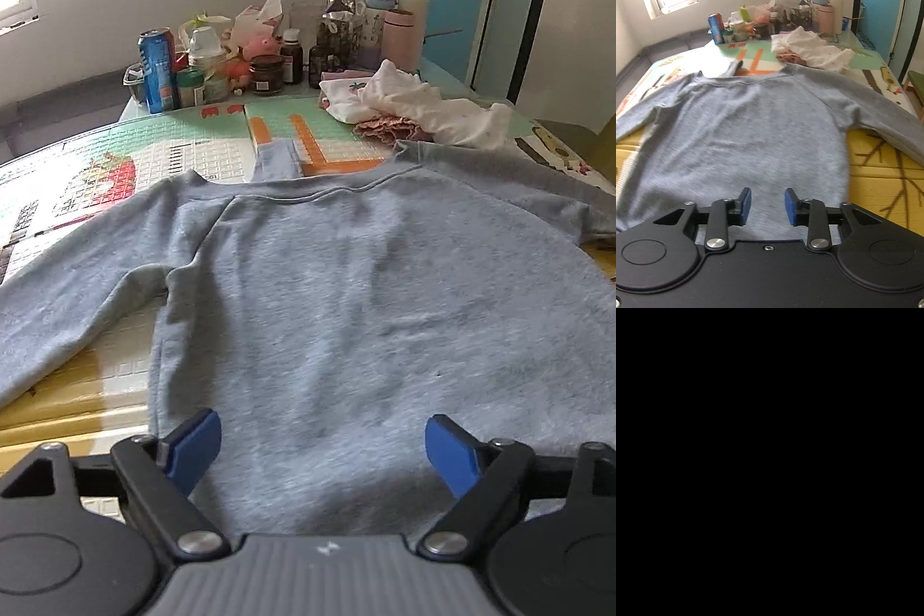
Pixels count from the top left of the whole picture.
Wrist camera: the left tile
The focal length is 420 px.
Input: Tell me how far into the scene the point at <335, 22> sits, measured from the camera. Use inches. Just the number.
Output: 29.5
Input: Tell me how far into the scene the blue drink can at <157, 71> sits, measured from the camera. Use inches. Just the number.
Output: 25.8
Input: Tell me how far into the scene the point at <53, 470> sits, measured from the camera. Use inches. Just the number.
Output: 3.1
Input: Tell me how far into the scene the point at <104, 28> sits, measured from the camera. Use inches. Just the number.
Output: 43.5
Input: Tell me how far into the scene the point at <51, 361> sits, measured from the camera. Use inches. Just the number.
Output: 13.2
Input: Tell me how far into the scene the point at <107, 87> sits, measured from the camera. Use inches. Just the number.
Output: 49.5
